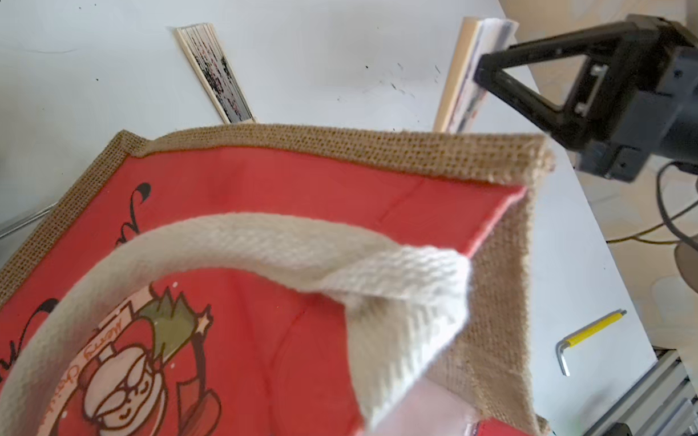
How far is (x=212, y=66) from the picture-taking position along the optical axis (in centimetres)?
39.2

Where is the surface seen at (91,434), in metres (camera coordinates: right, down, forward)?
(-0.089, 0.070, 0.116)

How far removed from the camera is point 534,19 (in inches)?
30.17

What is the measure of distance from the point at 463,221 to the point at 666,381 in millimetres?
759

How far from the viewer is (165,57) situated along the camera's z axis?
0.370 metres

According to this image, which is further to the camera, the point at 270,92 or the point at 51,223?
the point at 270,92

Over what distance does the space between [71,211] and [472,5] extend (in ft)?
2.276

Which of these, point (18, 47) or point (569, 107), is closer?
point (569, 107)

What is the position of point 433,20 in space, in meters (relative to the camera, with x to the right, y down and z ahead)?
(0.121, -0.279, 0.627)

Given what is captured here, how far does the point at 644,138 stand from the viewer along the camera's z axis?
245 millimetres

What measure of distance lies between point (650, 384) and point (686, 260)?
7.36 inches

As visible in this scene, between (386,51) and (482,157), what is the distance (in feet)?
1.592

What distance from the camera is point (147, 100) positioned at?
0.346 metres

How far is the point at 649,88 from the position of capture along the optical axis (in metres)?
0.239

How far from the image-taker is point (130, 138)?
21.8 centimetres

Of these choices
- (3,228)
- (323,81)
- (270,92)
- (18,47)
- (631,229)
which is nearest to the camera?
(3,228)

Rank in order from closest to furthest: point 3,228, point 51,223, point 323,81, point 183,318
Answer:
1. point 183,318
2. point 51,223
3. point 3,228
4. point 323,81

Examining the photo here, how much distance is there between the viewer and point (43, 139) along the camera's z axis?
0.943ft

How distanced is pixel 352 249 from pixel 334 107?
399 millimetres

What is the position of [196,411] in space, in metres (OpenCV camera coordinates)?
(-0.047, 0.055, 0.108)

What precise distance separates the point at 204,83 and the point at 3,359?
11.63 inches

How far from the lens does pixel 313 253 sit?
9.2 cm
